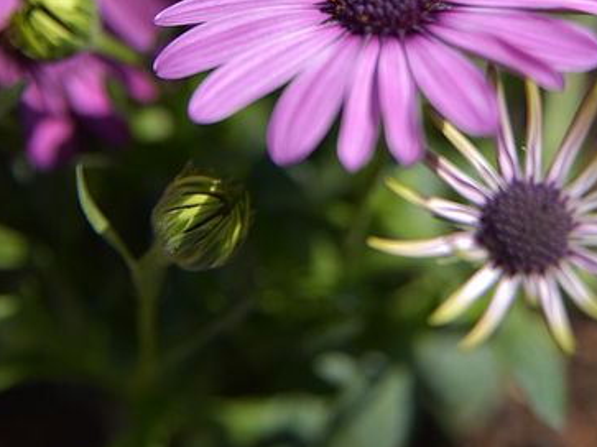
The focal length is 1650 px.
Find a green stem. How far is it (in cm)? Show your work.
Pixel: (147, 314)
Edges: (142, 390), (153, 244)
Apparent size = sqrt((153 - 142)^2 + (390 - 244)^2) = 146 px
True size ≈ 1.9 cm
Distance = focal length * true size / apparent size = 1650 * 1.9 / 146 = 21.5 cm
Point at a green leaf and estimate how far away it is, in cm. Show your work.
Pixel: (535, 364)
Edges: (512, 308), (561, 428)
Apparent size = sqrt((561 - 512)^2 + (428 - 308)^2) = 130 px
True size ≈ 1.8 cm
Distance = focal length * true size / apparent size = 1650 * 1.8 / 130 = 22.8 cm
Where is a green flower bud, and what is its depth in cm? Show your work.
Pixel: (201, 221)
Edges: (170, 262), (231, 181)
Apparent size = sqrt((231 - 170)^2 + (262 - 181)^2) = 101 px
True size ≈ 1.2 cm
Distance = focal length * true size / apparent size = 1650 * 1.2 / 101 = 19.6 cm
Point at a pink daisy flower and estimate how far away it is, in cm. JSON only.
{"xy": [382, 9], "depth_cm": 19.5}
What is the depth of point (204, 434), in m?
0.252
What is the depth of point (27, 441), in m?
0.271
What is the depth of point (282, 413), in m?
0.249
